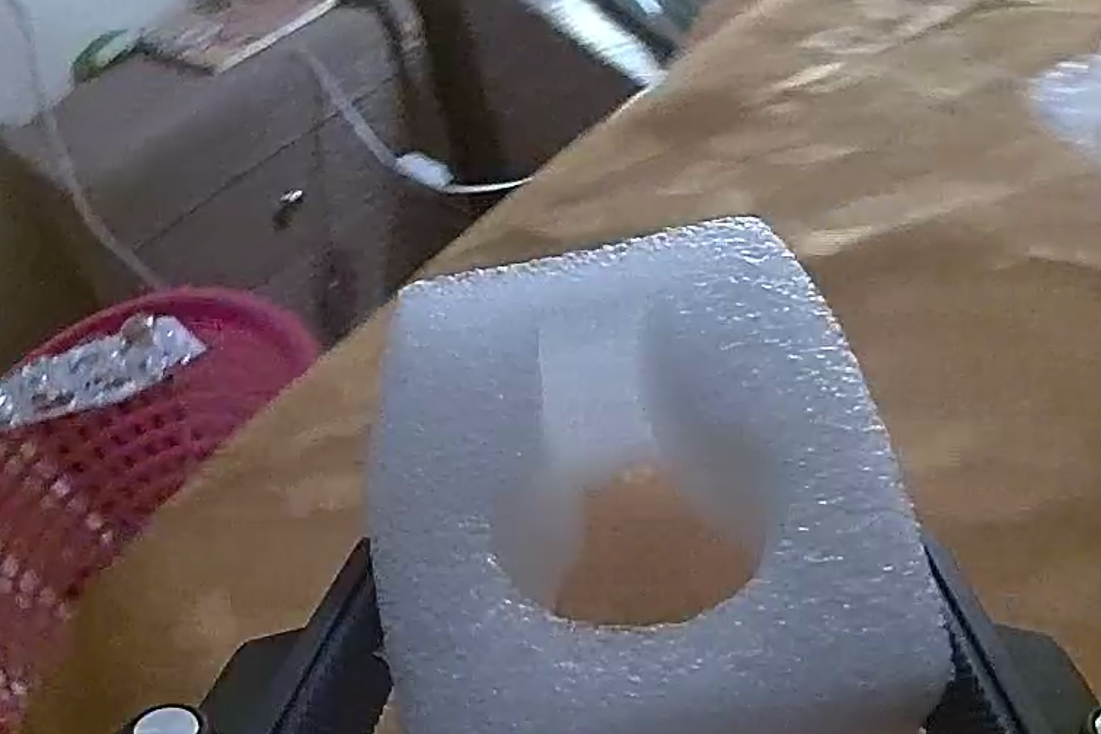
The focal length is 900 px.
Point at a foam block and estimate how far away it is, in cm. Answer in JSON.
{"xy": [693, 357], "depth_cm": 11.7}
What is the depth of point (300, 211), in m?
0.93
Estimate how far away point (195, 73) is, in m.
0.87
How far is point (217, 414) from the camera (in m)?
0.36
